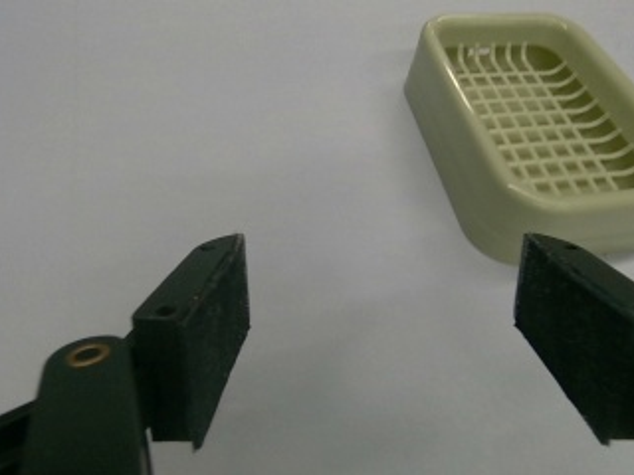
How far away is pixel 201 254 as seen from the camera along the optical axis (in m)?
0.089

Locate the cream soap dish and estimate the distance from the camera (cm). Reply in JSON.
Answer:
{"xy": [553, 127], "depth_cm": 18.3}

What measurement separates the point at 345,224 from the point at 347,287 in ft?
0.092

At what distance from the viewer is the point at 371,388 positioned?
0.438 ft

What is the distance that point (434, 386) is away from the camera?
0.134 m

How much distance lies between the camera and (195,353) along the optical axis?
2.75 inches

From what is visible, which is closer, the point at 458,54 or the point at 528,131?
the point at 528,131

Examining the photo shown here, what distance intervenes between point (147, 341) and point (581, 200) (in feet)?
0.457

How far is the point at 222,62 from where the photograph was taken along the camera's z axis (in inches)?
8.86

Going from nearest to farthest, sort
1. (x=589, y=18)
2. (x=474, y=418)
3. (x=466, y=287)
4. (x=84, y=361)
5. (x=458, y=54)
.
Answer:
(x=84, y=361) → (x=474, y=418) → (x=466, y=287) → (x=458, y=54) → (x=589, y=18)

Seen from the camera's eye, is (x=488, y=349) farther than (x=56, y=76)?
No

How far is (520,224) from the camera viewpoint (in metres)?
0.147

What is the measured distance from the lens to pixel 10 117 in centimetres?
19.4

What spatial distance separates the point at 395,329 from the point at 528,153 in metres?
0.096

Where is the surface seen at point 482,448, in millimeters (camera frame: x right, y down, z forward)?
(49, 63, 125)

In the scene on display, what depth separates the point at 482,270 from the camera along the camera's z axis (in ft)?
0.525

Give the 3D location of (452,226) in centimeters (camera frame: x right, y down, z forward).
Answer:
(5.5, -0.4, 17.1)

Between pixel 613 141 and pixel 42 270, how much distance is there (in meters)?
0.230
